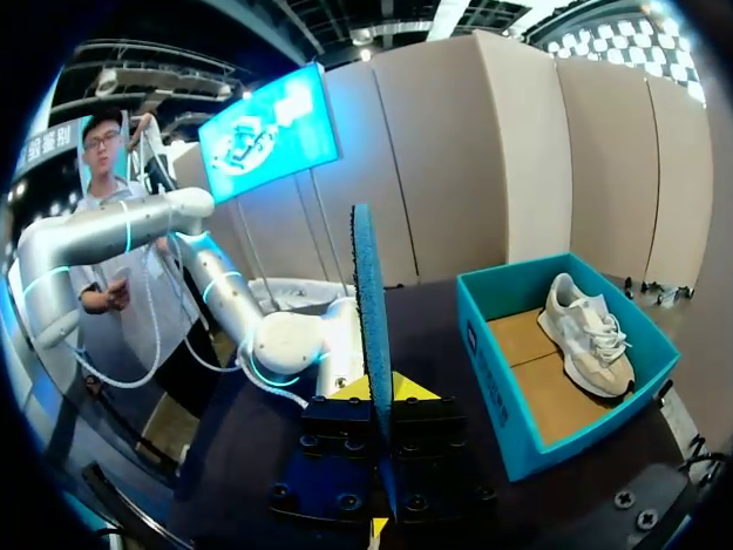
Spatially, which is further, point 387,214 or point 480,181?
point 387,214

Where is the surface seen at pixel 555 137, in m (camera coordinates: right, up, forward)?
(1.242, 0.950, 1.105)

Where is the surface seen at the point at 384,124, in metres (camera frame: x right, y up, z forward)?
(0.097, 0.977, 1.393)

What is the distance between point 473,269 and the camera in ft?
5.300

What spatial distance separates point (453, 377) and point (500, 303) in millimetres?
202

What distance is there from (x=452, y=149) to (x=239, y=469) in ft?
5.405

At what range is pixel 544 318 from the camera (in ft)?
1.390

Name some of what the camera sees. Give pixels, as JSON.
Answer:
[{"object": "insole", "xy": [371, 324]}]

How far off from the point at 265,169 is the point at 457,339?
1464 mm

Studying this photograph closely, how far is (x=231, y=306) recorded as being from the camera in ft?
1.350

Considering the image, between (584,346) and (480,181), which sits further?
(480,181)

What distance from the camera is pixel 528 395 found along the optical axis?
1.049ft

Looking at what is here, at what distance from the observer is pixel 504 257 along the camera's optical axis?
141.2 centimetres

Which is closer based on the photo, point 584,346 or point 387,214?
point 584,346

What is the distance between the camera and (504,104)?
3.172 ft

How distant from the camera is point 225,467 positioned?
0.318 metres

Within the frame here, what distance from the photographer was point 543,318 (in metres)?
0.429

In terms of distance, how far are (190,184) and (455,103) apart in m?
2.395
